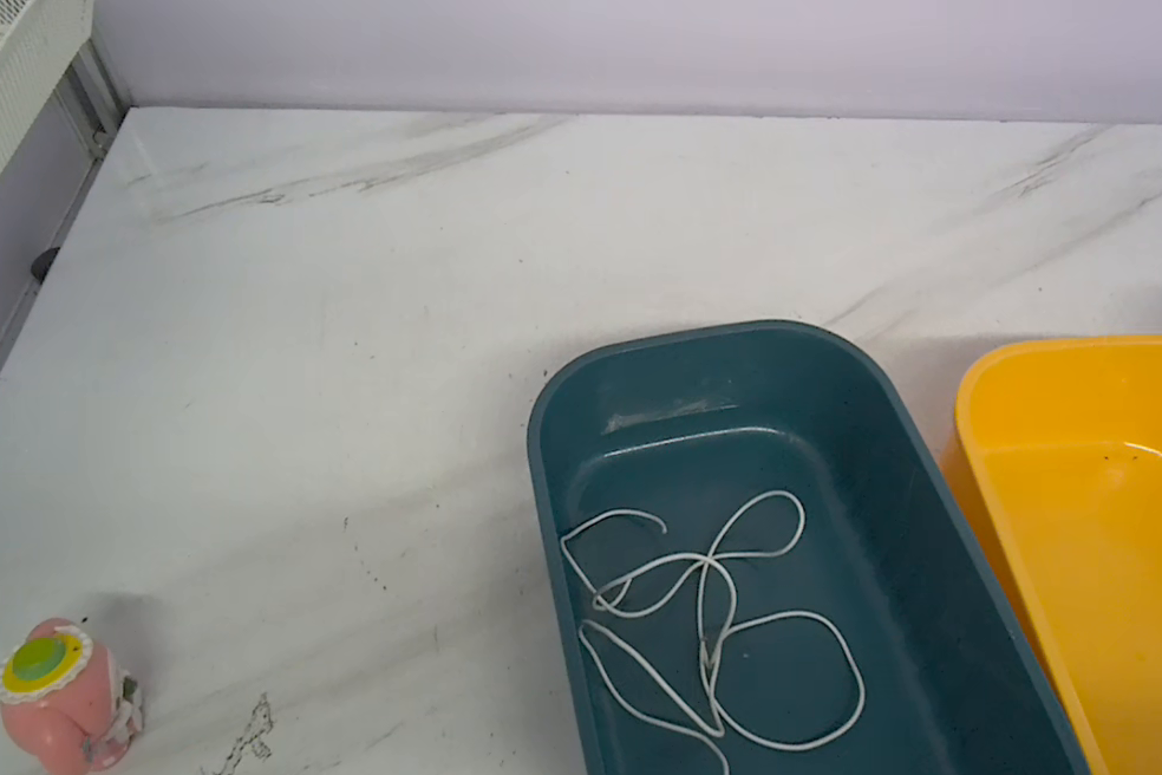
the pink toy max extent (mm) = 61
